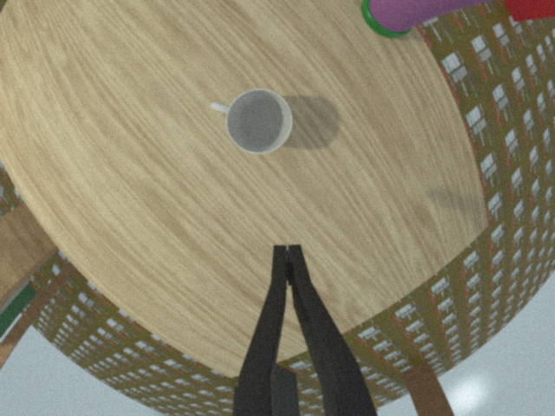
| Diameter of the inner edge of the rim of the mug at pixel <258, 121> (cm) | 8 centimetres |
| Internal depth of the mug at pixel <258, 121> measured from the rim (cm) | 7 centimetres |
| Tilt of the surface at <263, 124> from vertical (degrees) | 90° |
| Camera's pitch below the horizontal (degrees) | 67° |
